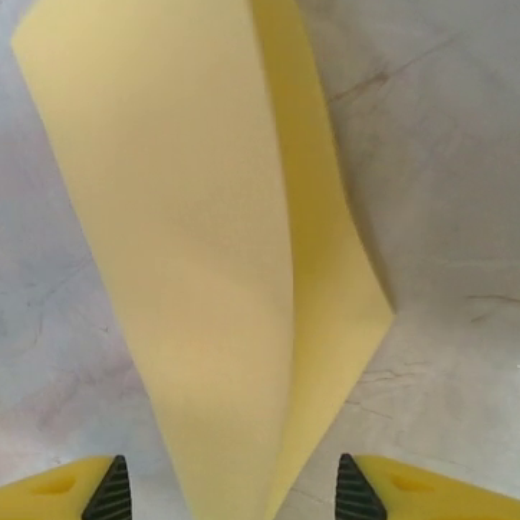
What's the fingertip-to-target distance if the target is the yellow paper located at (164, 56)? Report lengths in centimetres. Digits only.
9.3

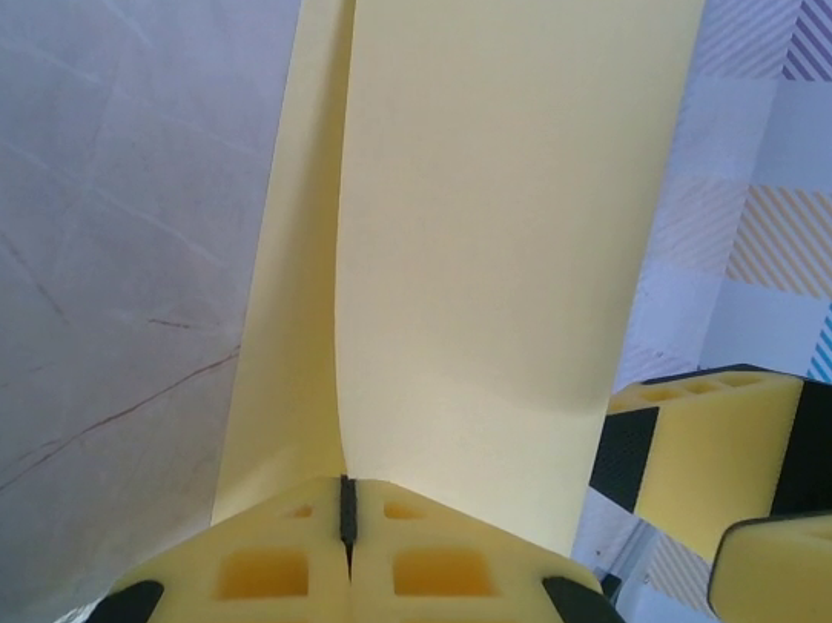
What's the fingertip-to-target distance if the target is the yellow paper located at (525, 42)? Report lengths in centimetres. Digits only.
8.8

